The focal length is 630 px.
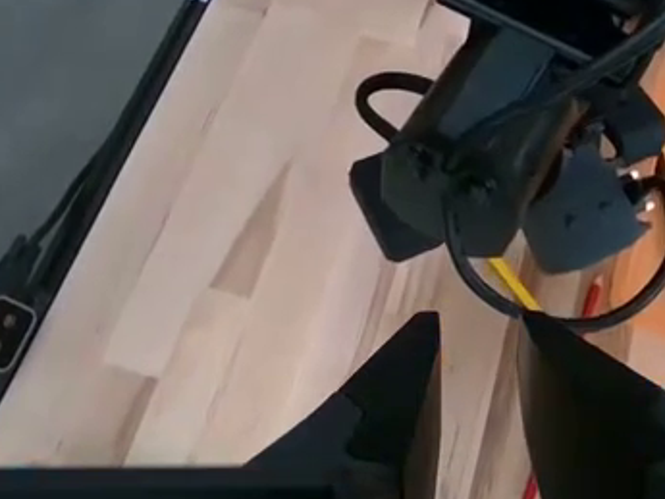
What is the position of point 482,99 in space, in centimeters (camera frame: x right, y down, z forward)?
(5.5, -5.5, 22.1)

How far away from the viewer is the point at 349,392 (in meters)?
0.07

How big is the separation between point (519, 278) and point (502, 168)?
0.25m

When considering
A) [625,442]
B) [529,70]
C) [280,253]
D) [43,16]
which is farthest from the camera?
[43,16]

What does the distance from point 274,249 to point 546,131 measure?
291mm

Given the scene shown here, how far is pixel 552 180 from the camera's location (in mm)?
232

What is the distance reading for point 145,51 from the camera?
1634 millimetres

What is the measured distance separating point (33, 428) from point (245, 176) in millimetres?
226

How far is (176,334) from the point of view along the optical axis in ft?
1.52

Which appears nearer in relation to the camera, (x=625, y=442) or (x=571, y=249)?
(x=625, y=442)

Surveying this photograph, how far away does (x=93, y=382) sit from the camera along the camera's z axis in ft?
1.50

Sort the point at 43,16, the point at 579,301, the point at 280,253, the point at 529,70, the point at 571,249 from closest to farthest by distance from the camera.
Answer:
the point at 529,70
the point at 571,249
the point at 579,301
the point at 280,253
the point at 43,16

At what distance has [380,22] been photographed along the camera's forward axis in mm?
554

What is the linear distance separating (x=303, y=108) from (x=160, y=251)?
6.34 inches

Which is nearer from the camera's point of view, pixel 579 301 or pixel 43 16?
pixel 579 301

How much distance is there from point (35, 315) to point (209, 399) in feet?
0.44

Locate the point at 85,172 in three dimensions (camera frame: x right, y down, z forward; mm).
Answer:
(-190, -61, 518)

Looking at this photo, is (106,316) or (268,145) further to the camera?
(268,145)

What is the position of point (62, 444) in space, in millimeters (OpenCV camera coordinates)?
(-175, 128, 444)

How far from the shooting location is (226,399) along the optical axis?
444 millimetres

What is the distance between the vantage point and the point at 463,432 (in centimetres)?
41.9

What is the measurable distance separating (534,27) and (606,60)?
1.10 inches

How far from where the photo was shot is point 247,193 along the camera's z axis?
1.641ft
